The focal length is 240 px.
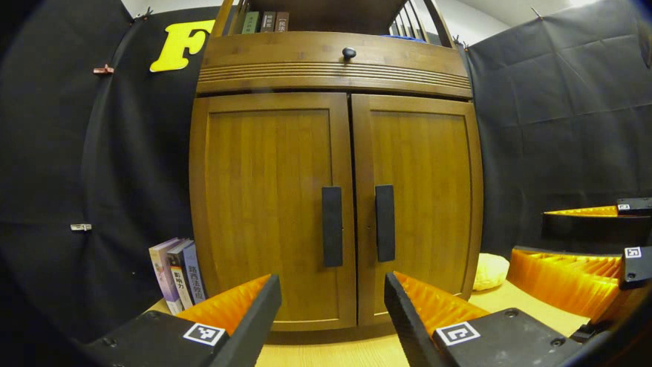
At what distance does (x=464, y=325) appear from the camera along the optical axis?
6.9cm

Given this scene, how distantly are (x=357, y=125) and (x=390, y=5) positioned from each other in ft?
2.32

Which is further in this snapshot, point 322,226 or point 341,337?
point 341,337

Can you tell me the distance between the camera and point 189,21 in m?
0.74

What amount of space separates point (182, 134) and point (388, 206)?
0.80 m

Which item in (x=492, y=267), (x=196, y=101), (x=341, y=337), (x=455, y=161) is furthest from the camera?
(x=492, y=267)

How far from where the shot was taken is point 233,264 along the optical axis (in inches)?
15.26

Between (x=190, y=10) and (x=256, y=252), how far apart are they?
1286 millimetres

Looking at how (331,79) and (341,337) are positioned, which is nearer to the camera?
(331,79)

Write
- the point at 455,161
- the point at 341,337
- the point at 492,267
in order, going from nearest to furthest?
the point at 455,161
the point at 341,337
the point at 492,267

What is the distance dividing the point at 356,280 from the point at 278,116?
377 mm

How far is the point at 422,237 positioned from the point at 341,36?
490 millimetres

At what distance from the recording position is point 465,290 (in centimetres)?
45.2

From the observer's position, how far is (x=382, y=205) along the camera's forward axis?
0.38m

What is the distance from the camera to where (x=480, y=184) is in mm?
436

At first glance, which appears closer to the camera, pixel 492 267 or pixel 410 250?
pixel 410 250

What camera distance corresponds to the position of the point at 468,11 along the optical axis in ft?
4.72

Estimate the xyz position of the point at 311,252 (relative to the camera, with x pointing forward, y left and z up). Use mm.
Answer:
(409, 26, -142)

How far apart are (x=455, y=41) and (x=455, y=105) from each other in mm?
1224

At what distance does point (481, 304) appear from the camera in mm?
492

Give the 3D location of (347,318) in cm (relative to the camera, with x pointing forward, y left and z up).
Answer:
(43.4, -4.3, -33.1)

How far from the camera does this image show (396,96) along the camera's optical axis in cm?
40.8

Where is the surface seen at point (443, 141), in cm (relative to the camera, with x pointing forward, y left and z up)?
(42.3, -23.4, 9.1)
